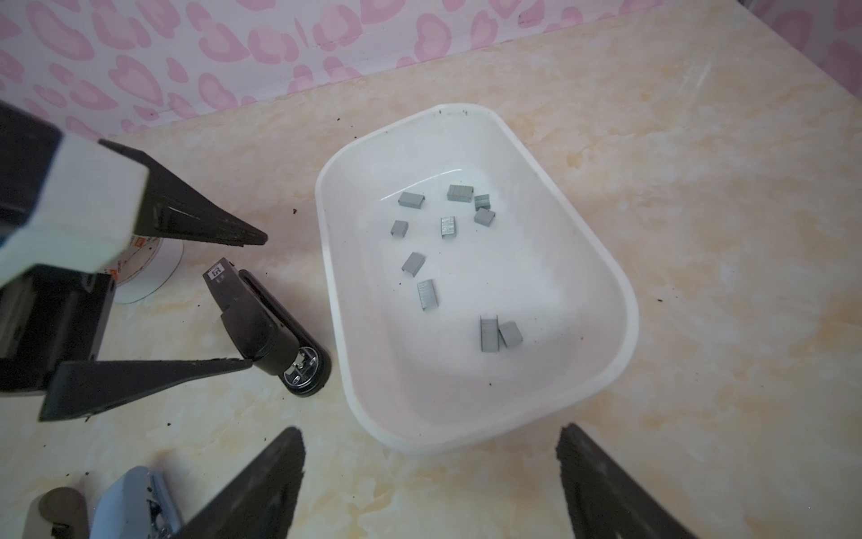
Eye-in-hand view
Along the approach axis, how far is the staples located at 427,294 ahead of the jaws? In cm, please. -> around 14.9 centimeters
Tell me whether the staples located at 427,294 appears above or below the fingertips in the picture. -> above
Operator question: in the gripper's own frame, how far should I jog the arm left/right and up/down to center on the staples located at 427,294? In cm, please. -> 0.2 centimeters to the right, then 4.0 centimeters down
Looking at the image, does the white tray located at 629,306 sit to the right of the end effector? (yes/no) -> yes
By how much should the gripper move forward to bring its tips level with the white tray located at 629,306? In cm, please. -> around 6.6 centimeters
